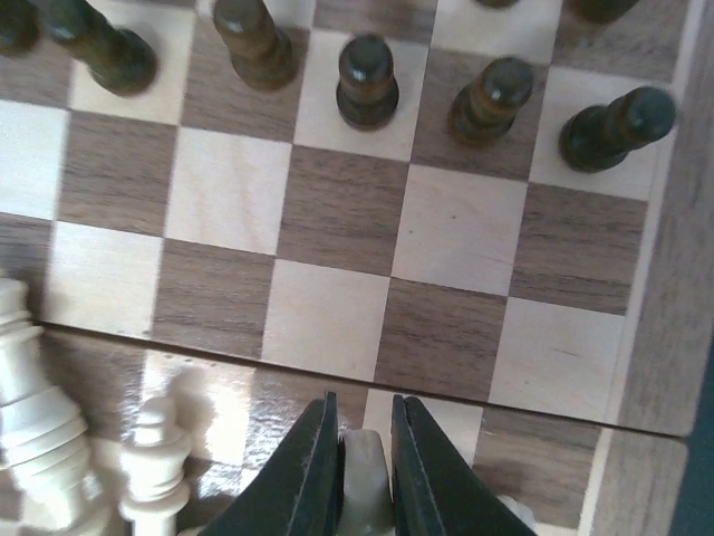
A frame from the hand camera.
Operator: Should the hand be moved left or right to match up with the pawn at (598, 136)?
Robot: right
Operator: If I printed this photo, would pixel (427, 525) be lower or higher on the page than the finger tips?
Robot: lower
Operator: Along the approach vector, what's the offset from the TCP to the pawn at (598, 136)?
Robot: roughly 1.1 inches
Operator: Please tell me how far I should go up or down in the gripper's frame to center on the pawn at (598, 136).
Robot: up: 2.2 inches
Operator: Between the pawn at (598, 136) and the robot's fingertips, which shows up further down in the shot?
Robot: the robot's fingertips
